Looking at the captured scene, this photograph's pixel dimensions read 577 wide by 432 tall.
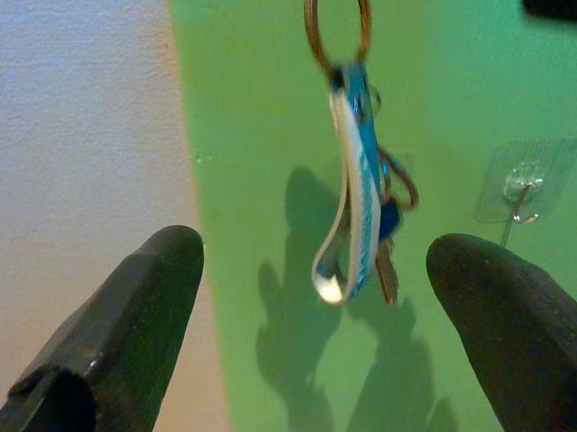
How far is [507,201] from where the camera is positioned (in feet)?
0.766

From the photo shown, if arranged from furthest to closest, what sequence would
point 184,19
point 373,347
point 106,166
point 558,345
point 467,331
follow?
1. point 373,347
2. point 106,166
3. point 184,19
4. point 467,331
5. point 558,345

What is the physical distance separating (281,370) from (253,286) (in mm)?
99

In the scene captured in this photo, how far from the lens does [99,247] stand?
241 mm

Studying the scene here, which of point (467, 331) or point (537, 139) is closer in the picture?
point (467, 331)

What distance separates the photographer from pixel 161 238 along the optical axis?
91 mm

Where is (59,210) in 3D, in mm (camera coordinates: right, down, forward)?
(-142, -3, 224)

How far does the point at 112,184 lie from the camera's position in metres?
0.218

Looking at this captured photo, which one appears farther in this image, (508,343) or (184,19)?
(184,19)

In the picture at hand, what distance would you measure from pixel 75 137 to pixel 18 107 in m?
0.029

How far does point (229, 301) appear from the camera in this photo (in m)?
0.264

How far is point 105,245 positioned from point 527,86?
0.269 metres

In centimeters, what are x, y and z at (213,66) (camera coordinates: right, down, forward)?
(-3.9, -7.4, 18.1)

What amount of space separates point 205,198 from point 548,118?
0.670ft

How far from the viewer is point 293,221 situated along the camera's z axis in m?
0.231

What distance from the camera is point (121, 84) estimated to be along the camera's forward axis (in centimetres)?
18.8

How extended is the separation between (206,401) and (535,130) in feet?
1.099

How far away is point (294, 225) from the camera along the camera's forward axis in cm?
23.2

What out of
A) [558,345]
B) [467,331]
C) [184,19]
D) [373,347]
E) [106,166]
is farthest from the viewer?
[373,347]

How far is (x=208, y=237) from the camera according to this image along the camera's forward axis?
23.5cm

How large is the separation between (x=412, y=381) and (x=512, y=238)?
0.163m

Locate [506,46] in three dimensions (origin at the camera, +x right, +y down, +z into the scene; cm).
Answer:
(11.0, -8.6, 18.6)
